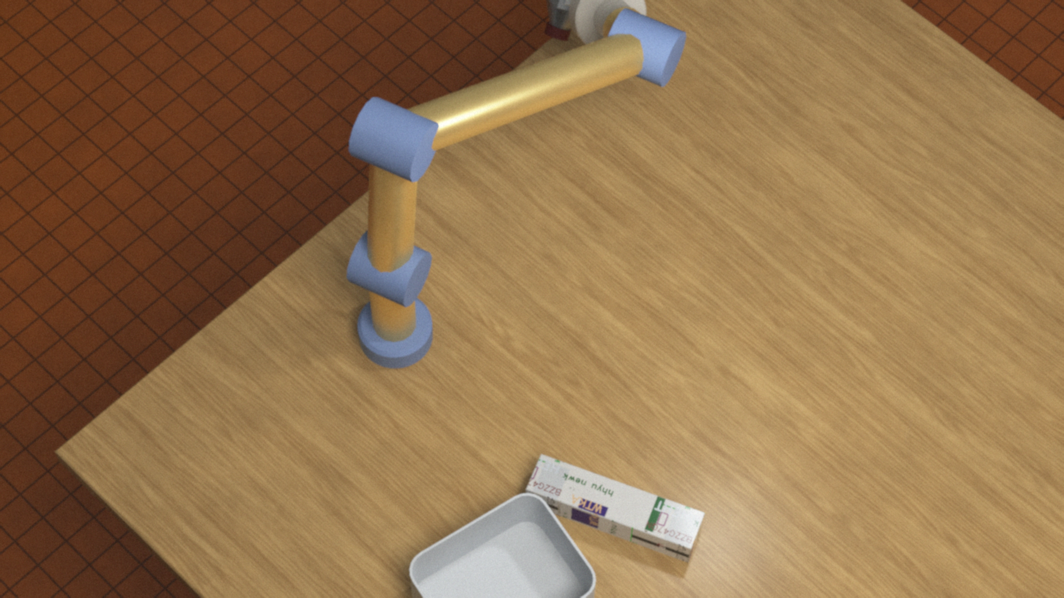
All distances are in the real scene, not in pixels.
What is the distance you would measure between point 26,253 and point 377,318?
51.22 inches

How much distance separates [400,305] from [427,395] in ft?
0.430

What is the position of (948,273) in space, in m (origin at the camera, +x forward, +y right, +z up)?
(2.539, 0.485, 0.030)

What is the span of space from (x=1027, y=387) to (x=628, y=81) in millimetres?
608

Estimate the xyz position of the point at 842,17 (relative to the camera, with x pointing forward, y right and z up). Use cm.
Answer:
(271.7, 38.7, 35.2)

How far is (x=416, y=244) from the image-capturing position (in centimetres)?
255.1

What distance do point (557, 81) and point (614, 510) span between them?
466 millimetres

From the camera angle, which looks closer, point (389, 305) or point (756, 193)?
point (389, 305)

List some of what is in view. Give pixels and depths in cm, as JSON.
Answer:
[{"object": "box", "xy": [617, 508], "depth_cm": 234.8}]

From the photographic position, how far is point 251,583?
2.344m

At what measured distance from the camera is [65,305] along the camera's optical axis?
3491 mm

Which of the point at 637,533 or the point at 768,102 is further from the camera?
the point at 768,102

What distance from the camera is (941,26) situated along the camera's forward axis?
3.775 m

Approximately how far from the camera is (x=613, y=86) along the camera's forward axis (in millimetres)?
2662

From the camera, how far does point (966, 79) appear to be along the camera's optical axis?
8.769 feet

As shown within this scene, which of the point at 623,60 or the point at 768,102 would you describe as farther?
the point at 768,102

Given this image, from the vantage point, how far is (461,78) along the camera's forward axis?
3712 millimetres

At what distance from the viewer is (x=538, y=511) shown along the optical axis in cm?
234.3
